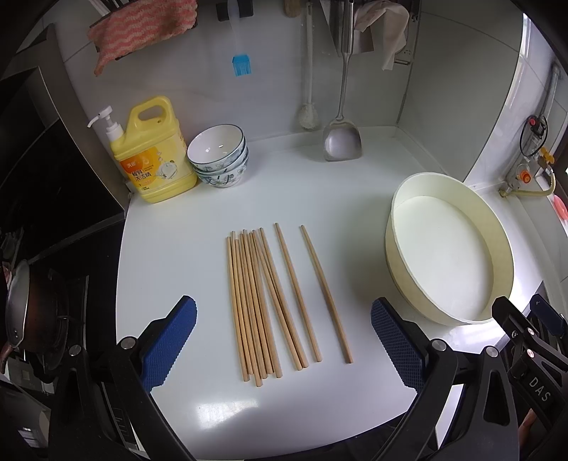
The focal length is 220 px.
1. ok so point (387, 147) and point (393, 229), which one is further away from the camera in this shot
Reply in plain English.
It would be point (387, 147).
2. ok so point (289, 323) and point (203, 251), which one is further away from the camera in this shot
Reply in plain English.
It would be point (203, 251).
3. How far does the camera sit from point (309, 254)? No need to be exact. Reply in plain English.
Roughly 0.35 m.
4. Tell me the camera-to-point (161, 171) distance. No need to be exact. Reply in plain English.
Depth: 0.37 m.
